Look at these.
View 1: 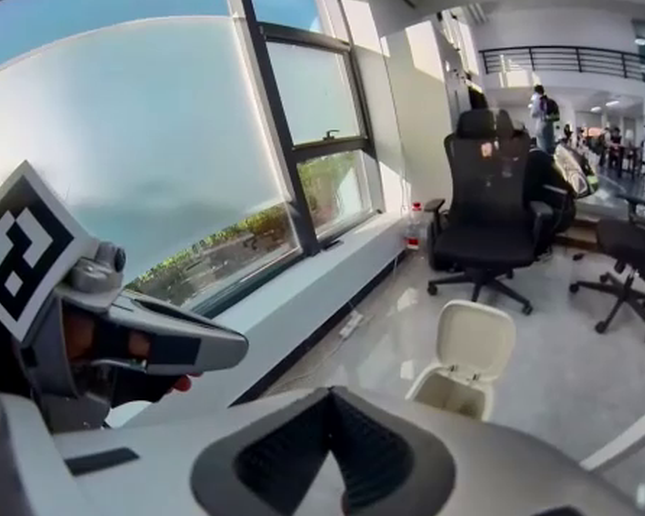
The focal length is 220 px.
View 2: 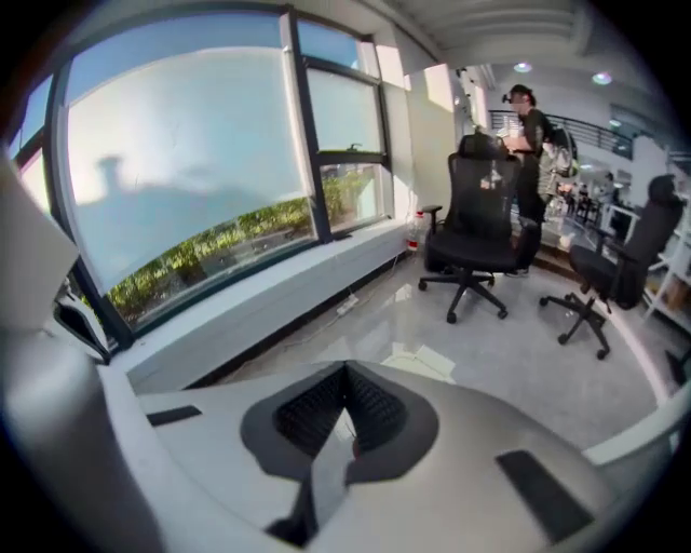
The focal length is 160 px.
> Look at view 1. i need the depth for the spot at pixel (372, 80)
roughly 56.7 inches
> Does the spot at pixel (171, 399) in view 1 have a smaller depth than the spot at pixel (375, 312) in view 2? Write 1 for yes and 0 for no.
1
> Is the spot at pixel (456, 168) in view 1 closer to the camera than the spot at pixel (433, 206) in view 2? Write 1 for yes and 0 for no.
0
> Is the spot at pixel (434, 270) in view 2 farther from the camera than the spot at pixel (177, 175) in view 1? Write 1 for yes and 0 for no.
1
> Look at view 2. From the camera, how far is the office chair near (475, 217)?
roughly 35.1 inches
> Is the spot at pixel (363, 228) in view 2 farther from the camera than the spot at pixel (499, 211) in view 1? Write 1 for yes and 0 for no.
1
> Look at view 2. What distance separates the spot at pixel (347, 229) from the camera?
roughly 55.8 inches
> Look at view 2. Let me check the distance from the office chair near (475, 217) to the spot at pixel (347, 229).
roughly 39.9 inches
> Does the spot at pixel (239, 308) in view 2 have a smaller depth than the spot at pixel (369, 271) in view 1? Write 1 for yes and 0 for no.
1
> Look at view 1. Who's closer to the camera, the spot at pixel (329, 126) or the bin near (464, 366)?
the bin near (464, 366)
